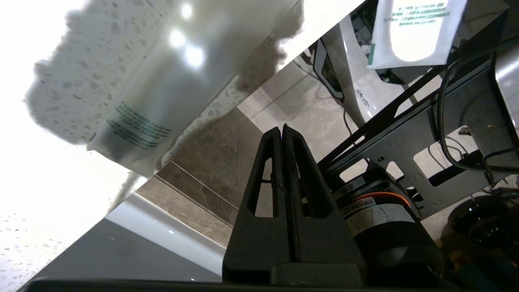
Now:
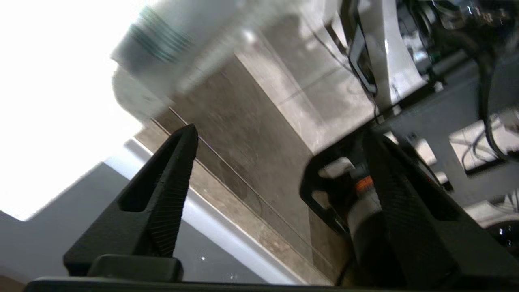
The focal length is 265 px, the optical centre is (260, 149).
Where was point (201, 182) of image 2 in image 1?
[186, 211]
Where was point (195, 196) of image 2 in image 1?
[181, 225]
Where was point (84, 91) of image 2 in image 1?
[65, 173]
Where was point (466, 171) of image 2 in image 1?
[430, 180]
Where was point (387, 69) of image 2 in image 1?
[351, 77]
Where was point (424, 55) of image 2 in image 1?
[381, 58]
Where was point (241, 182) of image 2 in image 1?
[225, 204]
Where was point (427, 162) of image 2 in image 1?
[396, 178]
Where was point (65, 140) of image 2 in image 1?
[47, 218]
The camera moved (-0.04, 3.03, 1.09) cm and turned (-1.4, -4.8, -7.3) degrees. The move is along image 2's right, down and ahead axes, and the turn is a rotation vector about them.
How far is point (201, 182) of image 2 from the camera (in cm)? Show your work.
In image 1: (186, 211)
Lens distortion: small
Without the rotation = (186, 211) rotated by (1.4, 4.8, 7.3) degrees = (203, 195)
Parallax in y = 195 − 182 = 13 px
Pixels from centre = 195 − 149 = 46 px
Depth = (focal length × move down − pixels from centre × move ahead) ÷ parallax = (265 × 3.03 − 46 × 1.09) ÷ 13 = (802.95 − 50.14) ÷ 13 = 752.81 ÷ 13 = 57.9 cm
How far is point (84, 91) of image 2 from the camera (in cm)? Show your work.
In image 1: (65, 173)
Lens distortion: small
Without the rotation = (65, 173) rotated by (1.4, 4.8, 7.3) degrees = (96, 143)
Parallax in y = 143 − 91 = 52 px
Pixels from centre = 143 − 149 = -6 px
Depth = (focal length × move down − pixels from centre × move ahead) ÷ parallax = (265 × 3.03 − (-6) × 1.09) ÷ 52 = (802.95 − (-6.54)) ÷ 52 = 809.49 ÷ 52 = 15.6 cm
